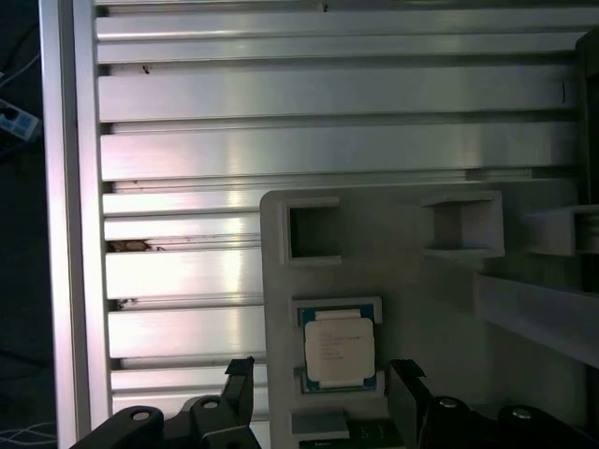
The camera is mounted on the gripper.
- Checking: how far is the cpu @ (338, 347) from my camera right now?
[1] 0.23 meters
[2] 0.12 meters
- 1
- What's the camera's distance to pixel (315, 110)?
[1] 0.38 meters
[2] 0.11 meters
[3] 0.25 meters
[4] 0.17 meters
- 3
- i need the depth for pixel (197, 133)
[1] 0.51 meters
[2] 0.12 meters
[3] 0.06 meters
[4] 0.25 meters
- 4
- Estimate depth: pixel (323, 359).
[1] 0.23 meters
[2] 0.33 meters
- 1
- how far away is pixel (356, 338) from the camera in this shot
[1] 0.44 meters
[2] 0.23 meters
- 2
